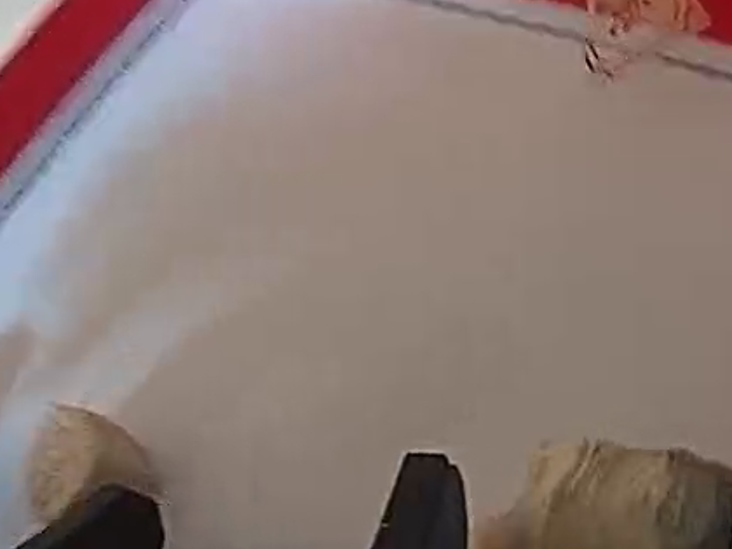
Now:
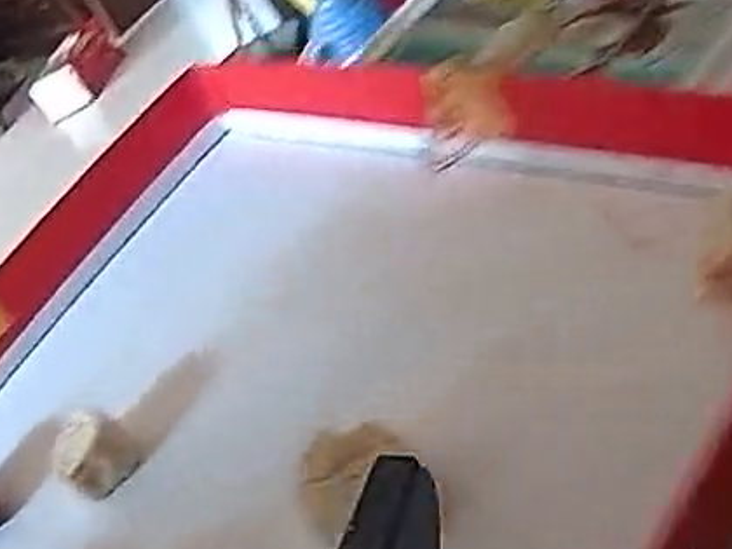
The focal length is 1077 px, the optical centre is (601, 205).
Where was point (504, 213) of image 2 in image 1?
[678, 122]
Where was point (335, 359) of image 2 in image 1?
[445, 348]
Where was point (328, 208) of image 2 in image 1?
[395, 96]
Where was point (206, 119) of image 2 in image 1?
out of view
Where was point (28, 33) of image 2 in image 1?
out of view
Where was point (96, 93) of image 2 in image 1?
out of view
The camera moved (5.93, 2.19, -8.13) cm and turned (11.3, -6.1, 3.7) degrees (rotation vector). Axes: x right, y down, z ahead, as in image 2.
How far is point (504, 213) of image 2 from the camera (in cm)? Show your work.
In image 1: (678, 122)
Lens distortion: small
Without the rotation = (678, 122) rotated by (-11.3, 6.1, -3.7) degrees = (797, 327)
Shift in x = 797 - 504 = 293 px
Pixels from centre = 797 - 601 = 196 px
Depth = (focal length * move right - pixels from centre * move ahead) / shift = (1077 * 5.93 - 196 * (-8.13)) / 293 = (6386.61 - (-1593.48)) / 293 = 7980.09 / 293 = 27.2 cm
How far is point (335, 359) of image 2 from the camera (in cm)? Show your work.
In image 1: (445, 348)
Lens distortion: too large to triangulate
Depth by eye ~ 25.2 cm
